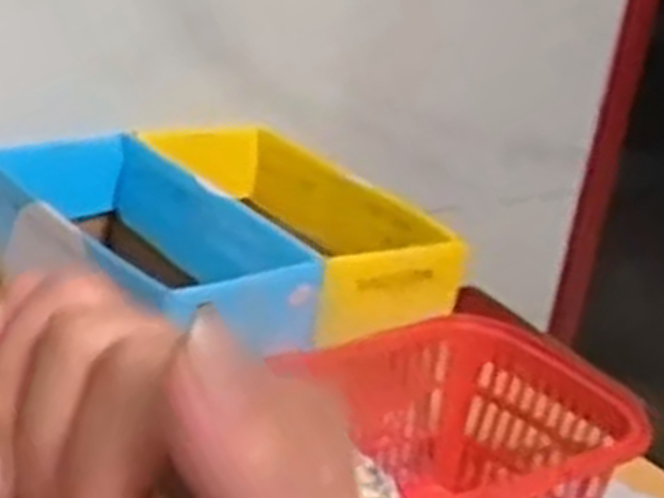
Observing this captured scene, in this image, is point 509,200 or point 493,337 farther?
point 509,200

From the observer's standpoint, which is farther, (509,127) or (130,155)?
(509,127)

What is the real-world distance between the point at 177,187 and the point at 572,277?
2.253ft

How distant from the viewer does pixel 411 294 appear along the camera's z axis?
775 millimetres

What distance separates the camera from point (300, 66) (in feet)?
3.81

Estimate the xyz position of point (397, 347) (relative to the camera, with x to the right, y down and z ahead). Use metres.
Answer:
(0.039, 0.059, 0.798)

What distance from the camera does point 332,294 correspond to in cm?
73.8

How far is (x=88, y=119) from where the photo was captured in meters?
0.87

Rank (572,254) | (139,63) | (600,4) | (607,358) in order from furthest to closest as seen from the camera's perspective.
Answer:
(607,358) → (572,254) → (600,4) → (139,63)

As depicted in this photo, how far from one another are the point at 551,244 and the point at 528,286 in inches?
1.93

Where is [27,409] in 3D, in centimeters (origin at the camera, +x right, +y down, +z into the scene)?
(-5.9, 3.1, 24.8)

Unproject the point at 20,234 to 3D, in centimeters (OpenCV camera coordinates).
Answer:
(-18.6, -0.8, 75.5)

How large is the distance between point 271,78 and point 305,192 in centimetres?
28.1

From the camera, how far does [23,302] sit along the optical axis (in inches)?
10.65

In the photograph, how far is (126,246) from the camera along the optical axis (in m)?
0.87

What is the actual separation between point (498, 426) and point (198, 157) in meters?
0.28

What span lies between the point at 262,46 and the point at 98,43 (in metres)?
0.27

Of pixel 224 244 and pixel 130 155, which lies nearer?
pixel 224 244

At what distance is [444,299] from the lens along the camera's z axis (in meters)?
0.80

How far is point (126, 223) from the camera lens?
87.2 centimetres

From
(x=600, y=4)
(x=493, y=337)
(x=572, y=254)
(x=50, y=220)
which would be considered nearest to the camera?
(x=50, y=220)

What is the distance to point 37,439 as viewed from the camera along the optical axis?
9.64 inches

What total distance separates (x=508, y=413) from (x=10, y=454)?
1.889ft
